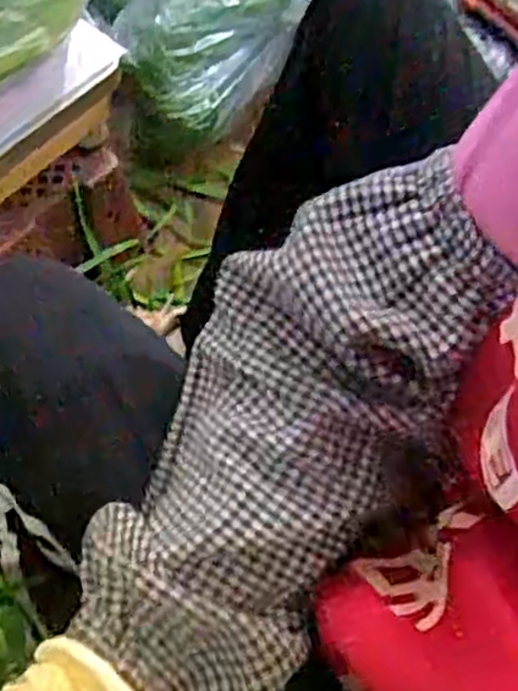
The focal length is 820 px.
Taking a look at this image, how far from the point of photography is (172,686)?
0.328 metres

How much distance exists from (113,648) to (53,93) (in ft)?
1.807

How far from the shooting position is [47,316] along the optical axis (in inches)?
32.19

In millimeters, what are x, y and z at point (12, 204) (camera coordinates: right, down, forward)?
(-240, -137, 771)

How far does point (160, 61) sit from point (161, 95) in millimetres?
42

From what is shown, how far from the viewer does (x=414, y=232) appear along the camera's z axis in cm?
32.3

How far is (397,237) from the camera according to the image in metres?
0.326

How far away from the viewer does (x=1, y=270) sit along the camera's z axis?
0.783 meters

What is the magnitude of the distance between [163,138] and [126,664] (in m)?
0.740

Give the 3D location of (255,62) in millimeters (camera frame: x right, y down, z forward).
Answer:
(-3, -354, 1003)

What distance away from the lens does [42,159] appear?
2.528ft

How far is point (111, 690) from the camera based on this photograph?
321 mm

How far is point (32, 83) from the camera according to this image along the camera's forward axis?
0.716 meters

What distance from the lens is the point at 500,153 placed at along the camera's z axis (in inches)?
11.72

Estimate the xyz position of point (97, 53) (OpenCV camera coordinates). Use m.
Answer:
(-0.154, -0.281, 0.751)

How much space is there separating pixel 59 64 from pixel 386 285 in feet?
1.695
